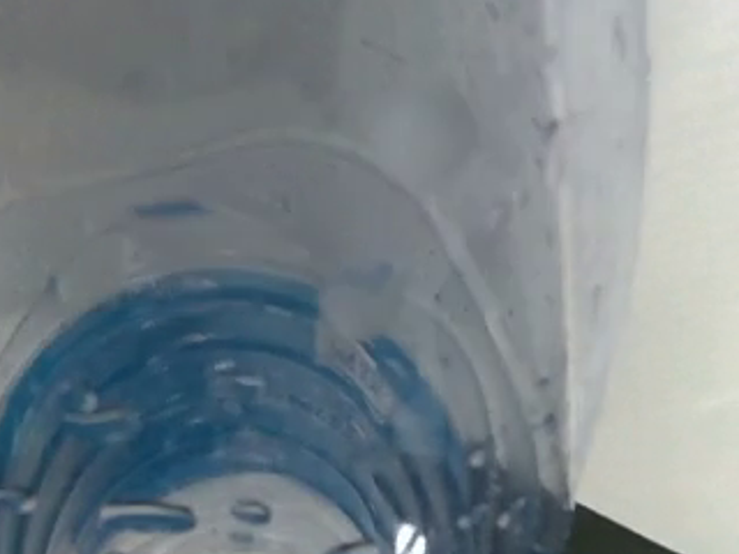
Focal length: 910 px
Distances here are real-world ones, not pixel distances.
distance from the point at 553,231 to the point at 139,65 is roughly 0.076 m
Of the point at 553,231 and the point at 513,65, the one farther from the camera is the point at 553,231.
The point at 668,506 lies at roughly 0.235 m from the camera.
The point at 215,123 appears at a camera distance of 0.138 m.
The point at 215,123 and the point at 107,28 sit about 0.022 m from each other.
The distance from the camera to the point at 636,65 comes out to 0.137 m.
